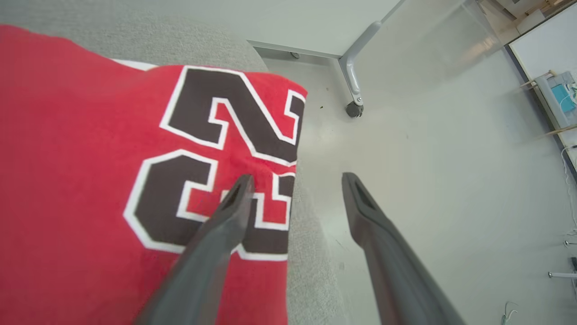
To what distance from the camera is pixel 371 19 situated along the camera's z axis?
62.3 cm

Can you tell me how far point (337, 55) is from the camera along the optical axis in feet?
2.407

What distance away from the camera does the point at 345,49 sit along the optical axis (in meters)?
0.713

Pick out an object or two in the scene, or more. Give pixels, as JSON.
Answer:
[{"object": "garment", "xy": [90, 180]}]
